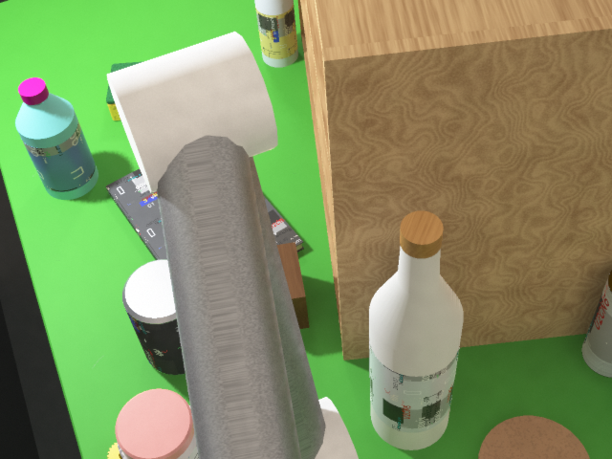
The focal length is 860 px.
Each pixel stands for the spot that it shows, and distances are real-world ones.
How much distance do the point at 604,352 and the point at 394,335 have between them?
0.264 meters

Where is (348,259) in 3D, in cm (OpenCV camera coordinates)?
(3.7, 2.6, 74.6)

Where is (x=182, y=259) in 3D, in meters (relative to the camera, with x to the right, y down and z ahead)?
(-0.073, 0.018, 0.508)

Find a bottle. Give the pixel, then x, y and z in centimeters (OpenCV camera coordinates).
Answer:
[414,340], at (8.4, 8.6, 67.1)

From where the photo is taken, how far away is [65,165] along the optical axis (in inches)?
39.37

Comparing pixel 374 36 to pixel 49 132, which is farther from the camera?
pixel 49 132

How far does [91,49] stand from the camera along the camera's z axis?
3.974 ft

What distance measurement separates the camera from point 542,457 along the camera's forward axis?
808mm

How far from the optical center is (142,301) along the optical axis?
816 mm

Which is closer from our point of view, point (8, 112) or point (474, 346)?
point (474, 346)

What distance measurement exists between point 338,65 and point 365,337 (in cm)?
35.8

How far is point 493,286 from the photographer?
2.629 feet

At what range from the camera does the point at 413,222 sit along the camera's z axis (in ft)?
2.007

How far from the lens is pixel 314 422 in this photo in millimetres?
676

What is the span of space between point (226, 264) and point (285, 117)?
24.62 inches

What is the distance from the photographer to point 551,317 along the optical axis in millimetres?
856

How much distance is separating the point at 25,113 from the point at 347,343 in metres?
0.438

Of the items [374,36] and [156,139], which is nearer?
[156,139]
